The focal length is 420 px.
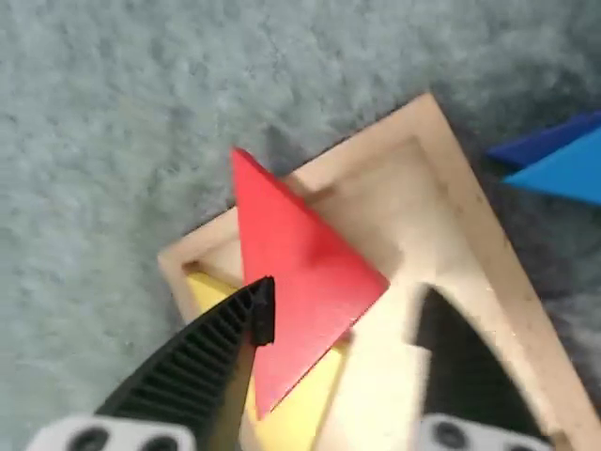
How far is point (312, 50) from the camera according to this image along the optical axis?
14.8cm

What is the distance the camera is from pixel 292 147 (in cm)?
15.5

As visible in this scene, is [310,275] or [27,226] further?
[27,226]

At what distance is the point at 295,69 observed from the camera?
0.496 feet

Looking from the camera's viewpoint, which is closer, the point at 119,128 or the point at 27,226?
the point at 119,128

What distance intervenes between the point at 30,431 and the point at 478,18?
296 millimetres

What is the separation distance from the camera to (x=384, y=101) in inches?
5.49

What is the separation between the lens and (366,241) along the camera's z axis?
0.145 meters

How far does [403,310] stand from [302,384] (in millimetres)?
48

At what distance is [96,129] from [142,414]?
15.4 centimetres

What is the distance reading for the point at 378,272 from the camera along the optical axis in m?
0.131

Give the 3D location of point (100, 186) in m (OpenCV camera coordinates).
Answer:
(-0.096, -0.018, 0.195)

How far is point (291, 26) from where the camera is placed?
0.493 feet

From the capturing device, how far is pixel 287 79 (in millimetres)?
153

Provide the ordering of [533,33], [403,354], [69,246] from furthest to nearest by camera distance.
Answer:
[69,246]
[403,354]
[533,33]

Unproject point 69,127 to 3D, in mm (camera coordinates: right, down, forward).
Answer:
(-112, -46, 199)

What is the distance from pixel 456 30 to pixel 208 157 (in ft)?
0.327
